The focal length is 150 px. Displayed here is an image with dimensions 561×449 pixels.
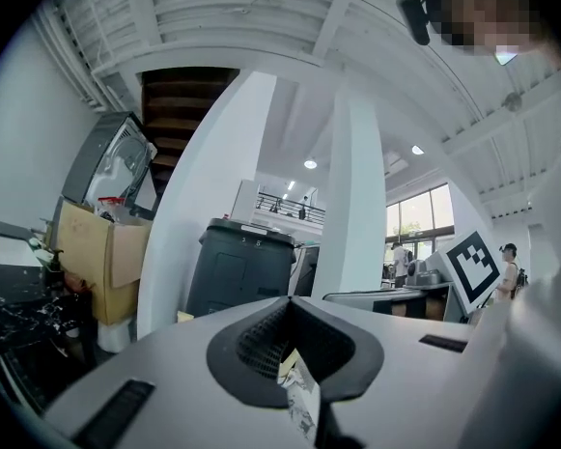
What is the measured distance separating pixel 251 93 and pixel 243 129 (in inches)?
15.32

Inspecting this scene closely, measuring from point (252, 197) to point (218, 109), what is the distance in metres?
1.370

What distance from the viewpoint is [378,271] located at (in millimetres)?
513

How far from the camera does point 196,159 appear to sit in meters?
0.702

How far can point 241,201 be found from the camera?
205.7 cm

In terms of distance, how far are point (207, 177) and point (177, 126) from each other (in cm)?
127.9

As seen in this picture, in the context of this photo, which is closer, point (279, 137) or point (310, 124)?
point (310, 124)

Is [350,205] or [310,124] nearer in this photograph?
[350,205]

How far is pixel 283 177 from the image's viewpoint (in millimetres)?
6064

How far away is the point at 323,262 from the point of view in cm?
66.0

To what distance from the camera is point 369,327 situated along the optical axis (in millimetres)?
54

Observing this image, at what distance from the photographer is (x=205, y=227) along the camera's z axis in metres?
1.123

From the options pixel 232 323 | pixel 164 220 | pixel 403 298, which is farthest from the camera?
pixel 164 220

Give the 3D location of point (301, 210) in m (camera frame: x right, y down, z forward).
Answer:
(0.975, -0.670, 6.625)

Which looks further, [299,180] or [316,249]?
[299,180]

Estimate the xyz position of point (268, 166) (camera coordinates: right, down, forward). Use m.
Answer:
(-0.511, -2.496, 6.011)

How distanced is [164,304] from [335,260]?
0.920 meters

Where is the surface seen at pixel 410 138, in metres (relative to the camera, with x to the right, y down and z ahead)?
(4.169, -2.798, 3.282)

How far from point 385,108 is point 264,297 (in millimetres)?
5059

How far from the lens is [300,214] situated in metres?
6.639

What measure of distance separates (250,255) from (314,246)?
1.796 feet

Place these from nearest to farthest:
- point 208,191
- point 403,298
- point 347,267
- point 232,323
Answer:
1. point 232,323
2. point 403,298
3. point 347,267
4. point 208,191

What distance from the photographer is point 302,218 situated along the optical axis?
6631mm
